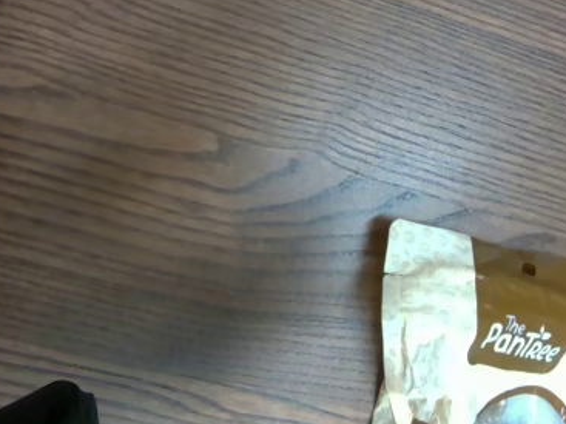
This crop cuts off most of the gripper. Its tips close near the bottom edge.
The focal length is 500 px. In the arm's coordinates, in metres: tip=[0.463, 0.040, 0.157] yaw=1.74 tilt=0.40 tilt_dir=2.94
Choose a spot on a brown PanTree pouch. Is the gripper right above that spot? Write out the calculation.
Brown PanTree pouch: pixel (508, 318)
Where the gripper would land: (279, 273)
Offset right in the picture ~ 0.106 m
Offset up in the picture ~ -0.016 m
Picture right, in the arm's axes = (cos(yaw), sin(yaw)) = (cos(1.74), sin(1.74)) = (-0.168, 0.986)
Picture up, in the arm's axes = (-sin(yaw), cos(yaw)) = (-0.986, -0.168)
Move = offset right * picture right + offset up * picture up = 0.106 * (-0.168, 0.986) + (-0.016) * (-0.986, -0.168) = (-0.002, 0.107) m
Goal = tip + move = (0.463, 0.040) + (-0.002, 0.107) = (0.461, 0.147) m
Distance to move = sqrt((-0.002)**2 + 0.107**2) = 0.107 m
Lined up (within 0.02 m)? 0.107 >= 0.02, so no
